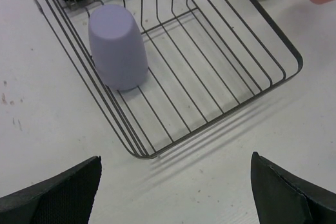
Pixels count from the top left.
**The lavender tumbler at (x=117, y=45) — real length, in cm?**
Estimated 12.0 cm.

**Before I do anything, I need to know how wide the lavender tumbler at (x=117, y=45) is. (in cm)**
roughly 6.6 cm

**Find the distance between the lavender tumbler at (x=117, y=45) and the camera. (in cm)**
I'd say 29.5 cm.

